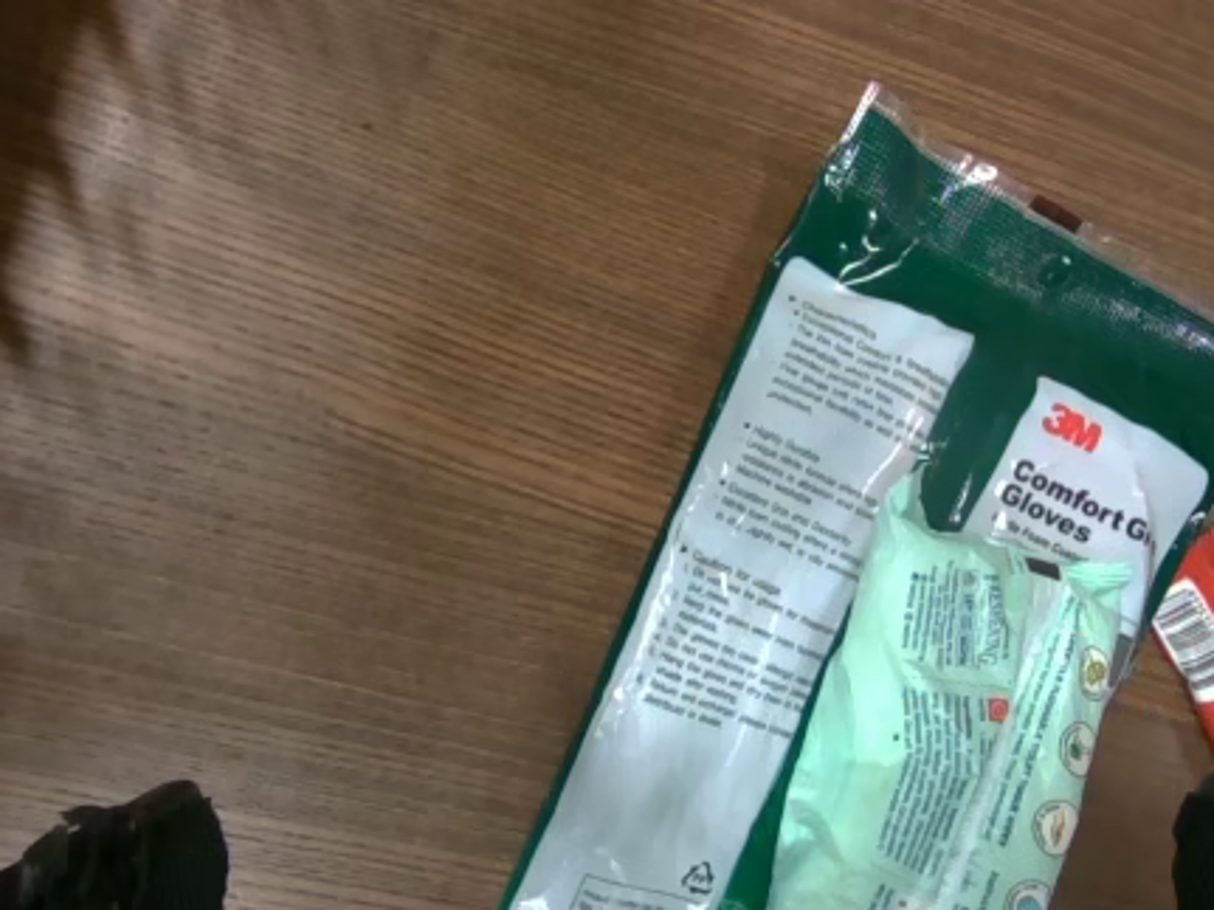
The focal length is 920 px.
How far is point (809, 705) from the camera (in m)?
0.228
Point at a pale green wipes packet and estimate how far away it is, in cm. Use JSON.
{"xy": [945, 756], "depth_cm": 20.0}
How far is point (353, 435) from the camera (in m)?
0.221
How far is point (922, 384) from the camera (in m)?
0.229
